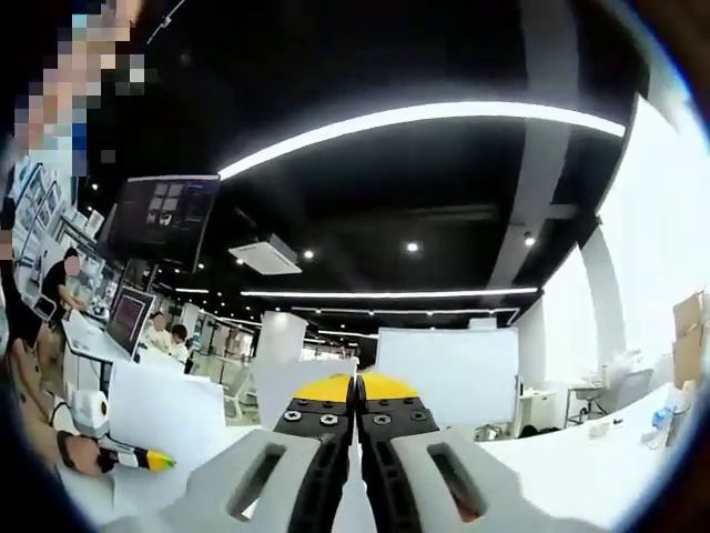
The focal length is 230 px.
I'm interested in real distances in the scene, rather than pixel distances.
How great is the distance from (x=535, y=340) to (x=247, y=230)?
19.437 ft

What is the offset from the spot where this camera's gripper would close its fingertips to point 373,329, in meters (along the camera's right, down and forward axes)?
(0.459, 1.497, 5.867)

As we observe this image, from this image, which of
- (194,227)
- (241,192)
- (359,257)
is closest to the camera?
(194,227)

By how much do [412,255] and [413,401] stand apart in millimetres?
3745

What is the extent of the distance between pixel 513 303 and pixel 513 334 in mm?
4384

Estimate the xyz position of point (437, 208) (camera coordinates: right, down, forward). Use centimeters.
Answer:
(103.6, -77.8, 275.2)

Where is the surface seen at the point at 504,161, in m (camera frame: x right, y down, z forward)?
(1.558, -1.135, 1.894)

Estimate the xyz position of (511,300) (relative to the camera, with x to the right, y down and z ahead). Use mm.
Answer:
(3597, 698, 4479)

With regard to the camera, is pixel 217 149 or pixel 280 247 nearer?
pixel 217 149

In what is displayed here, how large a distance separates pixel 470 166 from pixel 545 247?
2.041 m

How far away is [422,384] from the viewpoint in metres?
1.215

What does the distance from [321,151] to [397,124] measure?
1112mm

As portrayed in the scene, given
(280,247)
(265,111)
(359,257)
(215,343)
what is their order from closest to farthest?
(265,111) < (280,247) < (359,257) < (215,343)

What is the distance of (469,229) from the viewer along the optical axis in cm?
293.2

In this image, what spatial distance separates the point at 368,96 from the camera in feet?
5.525

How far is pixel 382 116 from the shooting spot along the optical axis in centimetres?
134.2

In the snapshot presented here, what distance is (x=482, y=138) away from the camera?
5.782 ft

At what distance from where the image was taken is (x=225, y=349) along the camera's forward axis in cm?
466.8

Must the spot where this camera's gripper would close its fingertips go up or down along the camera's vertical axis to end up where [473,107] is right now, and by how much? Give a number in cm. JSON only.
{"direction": "up", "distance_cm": 112.5}

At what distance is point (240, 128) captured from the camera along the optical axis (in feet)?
6.461

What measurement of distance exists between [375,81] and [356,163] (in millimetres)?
968

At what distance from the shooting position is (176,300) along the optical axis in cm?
507.7

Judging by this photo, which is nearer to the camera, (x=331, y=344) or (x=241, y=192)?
(x=241, y=192)

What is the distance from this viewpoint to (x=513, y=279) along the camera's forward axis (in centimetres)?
357.6

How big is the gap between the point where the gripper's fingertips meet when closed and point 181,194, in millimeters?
910

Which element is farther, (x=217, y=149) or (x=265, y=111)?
(x=217, y=149)

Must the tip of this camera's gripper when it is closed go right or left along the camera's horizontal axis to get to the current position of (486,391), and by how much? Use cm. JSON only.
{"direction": "right", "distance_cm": 76.9}
